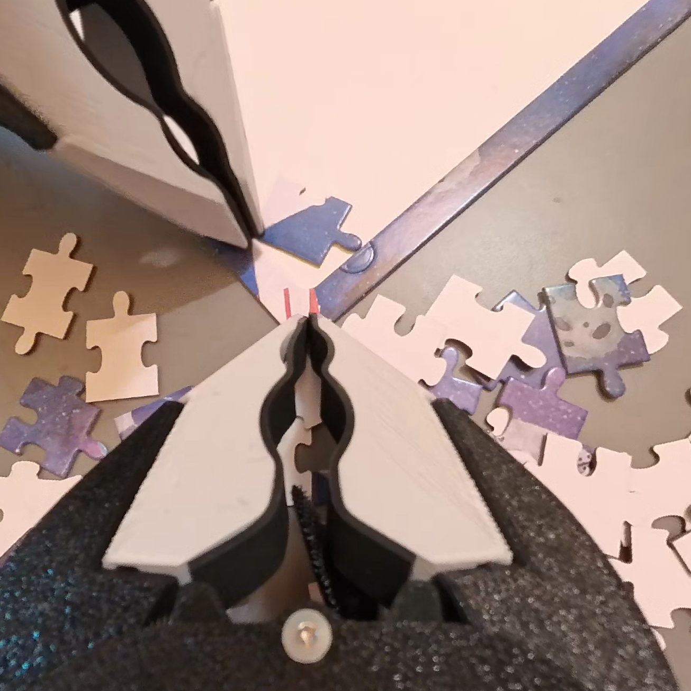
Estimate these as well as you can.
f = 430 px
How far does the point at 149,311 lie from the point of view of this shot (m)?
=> 0.158 m.
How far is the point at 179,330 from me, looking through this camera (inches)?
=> 6.1 in.
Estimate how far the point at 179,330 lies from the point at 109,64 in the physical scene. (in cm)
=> 8.7 cm.
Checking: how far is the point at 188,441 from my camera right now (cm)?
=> 8.1 cm.
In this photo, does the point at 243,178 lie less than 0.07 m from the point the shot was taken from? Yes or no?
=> No.
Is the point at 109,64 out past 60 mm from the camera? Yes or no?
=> Yes.
